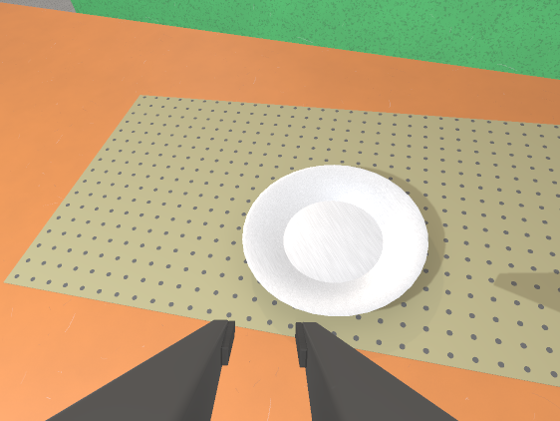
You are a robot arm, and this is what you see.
> Is the surface at (36, 276) located more distant from the camera compared to the surface at (164, 177)?
no
> Range to the surface at (94, 151) (inches)? Roughly is fine.
17
> How far is the plate at (335, 240) from where the picture was taken (inches)? Roughly is fine.
12
> Find the distance between the surface at (76, 103) and the plate at (335, 240). In inches, please. Roughly is fine.
15
> Compared with the surface at (314, 292), is the surface at (188, 245) farther from the camera?
yes
> Camera distance of the surface at (76, 103) (inches)? Roughly is fine.
19
> Find the distance between the surface at (249, 355) and the camera. In inches, please. Roughly is fine.
11
